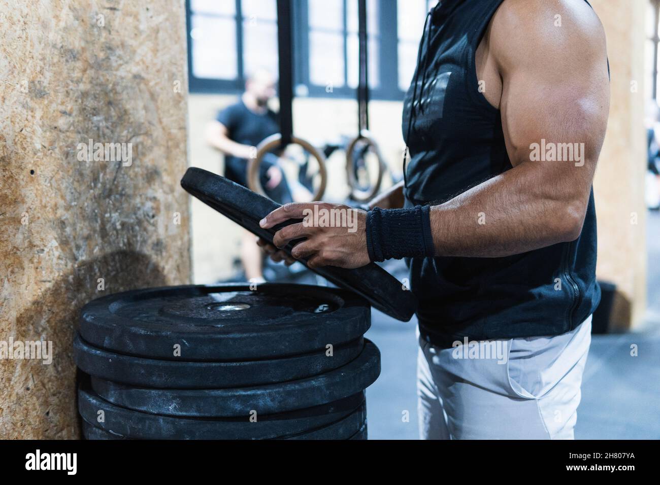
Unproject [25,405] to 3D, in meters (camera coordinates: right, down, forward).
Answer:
(-0.57, 0.31, 1.18)

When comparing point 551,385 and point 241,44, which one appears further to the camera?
point 241,44

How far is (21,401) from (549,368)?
99 cm

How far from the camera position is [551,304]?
116cm

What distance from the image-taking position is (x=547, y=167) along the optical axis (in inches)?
38.7

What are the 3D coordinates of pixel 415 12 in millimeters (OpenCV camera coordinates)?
(1043, -2825, 7754)

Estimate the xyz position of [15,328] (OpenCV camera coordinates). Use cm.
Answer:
(-58, 16, 116)

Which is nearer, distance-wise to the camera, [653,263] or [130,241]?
[130,241]

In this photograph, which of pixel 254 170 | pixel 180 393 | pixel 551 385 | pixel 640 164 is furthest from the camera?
pixel 640 164

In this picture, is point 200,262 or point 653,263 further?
point 653,263

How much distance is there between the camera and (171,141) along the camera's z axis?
1.42m

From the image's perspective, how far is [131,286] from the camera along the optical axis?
1.40m

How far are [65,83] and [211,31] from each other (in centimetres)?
431

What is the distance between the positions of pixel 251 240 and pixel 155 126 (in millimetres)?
2916

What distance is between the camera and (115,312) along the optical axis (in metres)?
1.14

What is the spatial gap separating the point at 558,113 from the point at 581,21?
0.17 metres

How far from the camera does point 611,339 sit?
12.0ft

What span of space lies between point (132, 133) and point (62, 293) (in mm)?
366

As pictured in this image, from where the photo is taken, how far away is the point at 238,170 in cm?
438

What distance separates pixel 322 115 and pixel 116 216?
5.17 meters

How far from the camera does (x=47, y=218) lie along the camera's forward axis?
1.18 m

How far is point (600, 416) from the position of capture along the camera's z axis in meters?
2.64

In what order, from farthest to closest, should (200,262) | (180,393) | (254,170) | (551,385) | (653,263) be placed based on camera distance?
(653,263), (200,262), (254,170), (551,385), (180,393)
